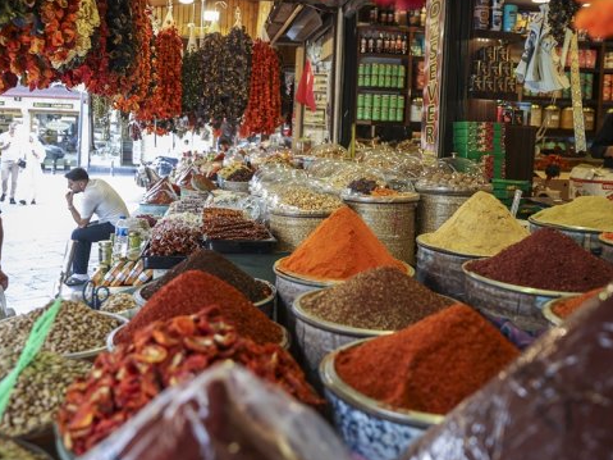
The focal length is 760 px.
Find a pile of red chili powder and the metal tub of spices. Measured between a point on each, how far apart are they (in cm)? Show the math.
Pile of red chili powder: at (428, 361), depth ≈ 130.3 cm
Metal tub of spices: at (358, 312), depth ≈ 162.0 cm
Gap in the image plane ≈ 8.8 cm
Depth gap = 162.0 - 130.3 = 31.7 cm
Total distance = sqrt(gap in the image plane^2 + depth gap^2) = sqrt(8.8^2 + 31.7^2) = 32.9 cm
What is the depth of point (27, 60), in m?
2.016
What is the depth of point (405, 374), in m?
1.271
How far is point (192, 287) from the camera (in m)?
1.664
